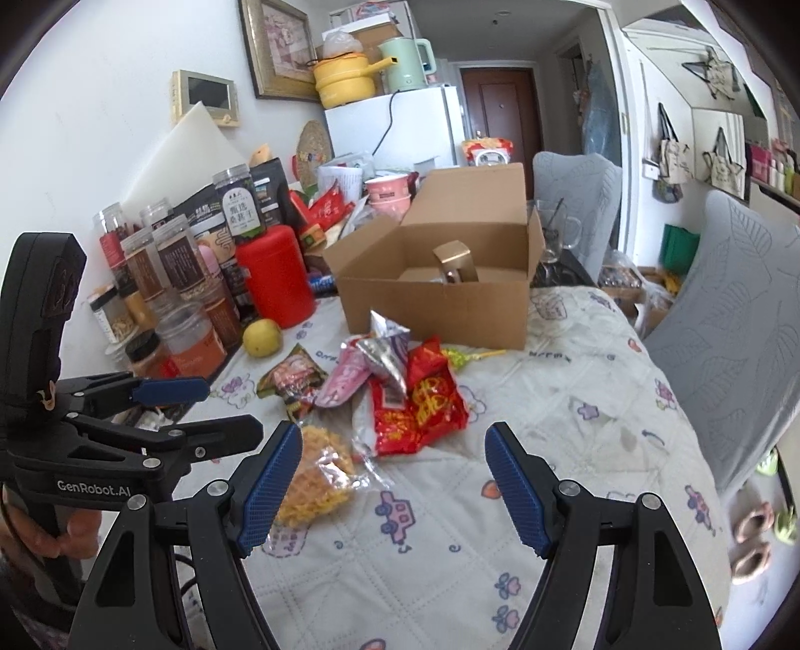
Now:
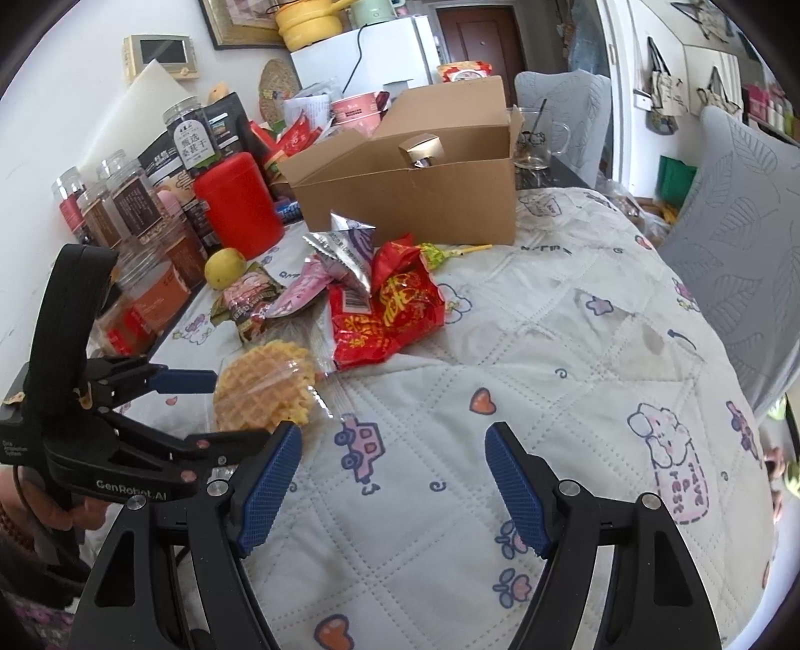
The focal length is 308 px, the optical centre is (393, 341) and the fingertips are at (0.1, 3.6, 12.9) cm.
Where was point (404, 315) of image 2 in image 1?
[435, 418]
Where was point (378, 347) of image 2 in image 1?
[412, 440]
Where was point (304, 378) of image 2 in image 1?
[352, 462]
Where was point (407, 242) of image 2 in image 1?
[436, 347]
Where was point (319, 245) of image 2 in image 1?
[367, 350]
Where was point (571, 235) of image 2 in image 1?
[572, 341]
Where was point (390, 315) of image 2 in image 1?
[423, 416]
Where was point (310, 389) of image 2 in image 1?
[356, 471]
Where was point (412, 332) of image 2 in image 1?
[439, 431]
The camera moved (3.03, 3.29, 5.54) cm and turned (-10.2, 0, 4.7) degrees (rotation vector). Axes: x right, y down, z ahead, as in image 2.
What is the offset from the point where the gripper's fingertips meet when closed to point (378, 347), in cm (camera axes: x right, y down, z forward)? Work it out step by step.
Match in image 1: (412, 440)
Lens distortion: small
With the camera's turn undone = (412, 440) rotated by (10.2, 0, -4.7) degrees = (417, 380)
Shift in x = 417 − 378 = 39 px
Pixels from centre = 417 − 393 = 24 px
Depth = (focal length × move right − pixels from centre × move ahead) ÷ shift = (308 × 3.03 − 24 × 5.54) ÷ 39 = (933.24 − 132.96) ÷ 39 = 800.28 ÷ 39 = 20.5 cm
Right of the camera = (x − centre x) × depth ÷ focal length = (378 − 393) × 20.5 ÷ 308 = -1.0 cm
Down from the camera = (y − centre y) × depth ÷ focal length = (347 − 341) × 20.5 ÷ 308 = 0.4 cm
From the fingertips = (right, down, depth) − fingertips = (-1.0, 0.4, 20.5) − (0.1, 3.6, 12.9) = (-1.1, -3.2, 7.6) cm
Between the fingers? no
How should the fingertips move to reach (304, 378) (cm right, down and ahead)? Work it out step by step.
Match in image 1: (352, 462)
Lens distortion: small
With the camera's turn undone = (352, 462) rotated by (10.2, 0, -4.7) degrees = (361, 405)
Shift in x = 361 − 304 = 57 px
Pixels from centre = 361 − 393 = -32 px
Depth = (focal length × move right − pixels from centre × move ahead) ÷ shift = (308 × 3.03 − (-32) × 5.54) ÷ 57 = (933.24 − (-177.28)) ÷ 57 = 1110.52 ÷ 57 = 19.5 cm
Right of the camera ≈ -5.8 cm
Down from the camera ≈ 2.4 cm
From the fingertips = (right, down, depth) − fingertips = (-5.8, 2.4, 19.5) − (0.1, 3.6, 12.9) = (-5.9, -1.2, 6.6) cm
Between the fingers? no
